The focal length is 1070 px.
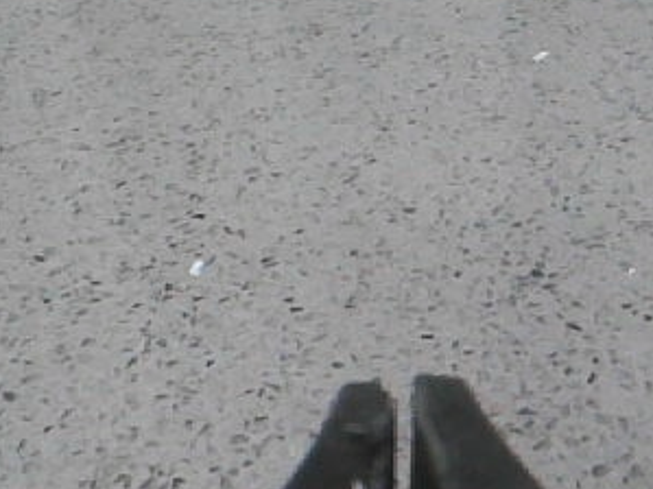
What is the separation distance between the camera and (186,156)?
25.7 centimetres

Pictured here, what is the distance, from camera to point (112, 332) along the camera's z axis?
0.207 metres

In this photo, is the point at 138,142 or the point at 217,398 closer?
the point at 217,398

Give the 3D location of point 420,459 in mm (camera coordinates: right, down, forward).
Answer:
(9, 20, 99)

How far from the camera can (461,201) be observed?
0.761 feet

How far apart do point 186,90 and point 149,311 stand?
89 mm

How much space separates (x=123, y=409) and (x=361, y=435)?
0.324ft

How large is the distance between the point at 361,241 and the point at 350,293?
17 millimetres

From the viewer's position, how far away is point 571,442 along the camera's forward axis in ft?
0.575

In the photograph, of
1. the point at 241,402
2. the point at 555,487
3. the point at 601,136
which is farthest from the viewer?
the point at 601,136

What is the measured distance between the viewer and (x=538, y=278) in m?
0.209

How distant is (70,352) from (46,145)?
0.079 metres

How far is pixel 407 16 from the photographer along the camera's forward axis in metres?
0.310

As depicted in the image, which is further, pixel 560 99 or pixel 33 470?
pixel 560 99

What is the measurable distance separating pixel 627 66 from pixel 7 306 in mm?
164

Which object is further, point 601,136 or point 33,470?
point 601,136

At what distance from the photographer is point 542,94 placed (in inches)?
10.50

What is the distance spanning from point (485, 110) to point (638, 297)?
0.254ft

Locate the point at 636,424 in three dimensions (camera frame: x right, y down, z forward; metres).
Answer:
(0.051, 0.030, 0.177)

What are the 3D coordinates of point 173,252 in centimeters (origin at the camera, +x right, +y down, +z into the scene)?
(-3.2, 0.2, 22.6)

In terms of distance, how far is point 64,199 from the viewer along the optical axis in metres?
0.245

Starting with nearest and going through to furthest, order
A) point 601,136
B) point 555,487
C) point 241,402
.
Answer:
1. point 555,487
2. point 241,402
3. point 601,136

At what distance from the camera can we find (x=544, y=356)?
0.191 metres
